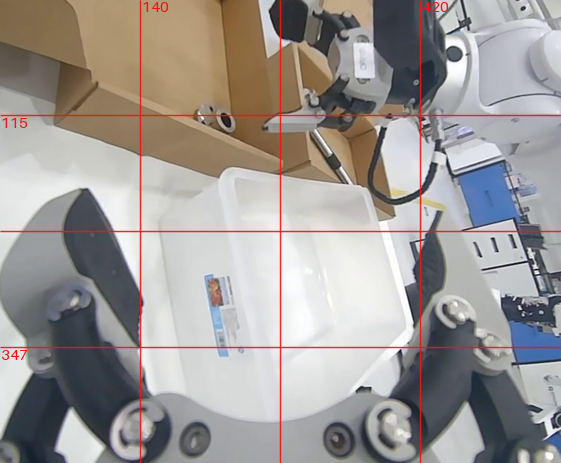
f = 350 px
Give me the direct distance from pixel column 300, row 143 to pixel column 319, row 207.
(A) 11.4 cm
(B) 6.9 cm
A
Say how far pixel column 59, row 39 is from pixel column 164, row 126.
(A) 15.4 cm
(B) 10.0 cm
B
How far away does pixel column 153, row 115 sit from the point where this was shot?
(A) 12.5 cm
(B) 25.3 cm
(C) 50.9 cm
B
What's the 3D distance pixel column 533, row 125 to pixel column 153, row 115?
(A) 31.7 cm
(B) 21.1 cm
A
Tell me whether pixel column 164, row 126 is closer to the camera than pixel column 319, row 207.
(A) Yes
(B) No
A
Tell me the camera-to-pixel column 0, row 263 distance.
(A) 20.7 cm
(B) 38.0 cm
A
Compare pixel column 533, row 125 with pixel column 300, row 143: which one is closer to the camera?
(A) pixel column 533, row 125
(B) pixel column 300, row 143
A
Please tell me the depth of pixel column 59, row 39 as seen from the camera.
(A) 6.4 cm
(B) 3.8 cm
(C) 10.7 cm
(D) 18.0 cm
D
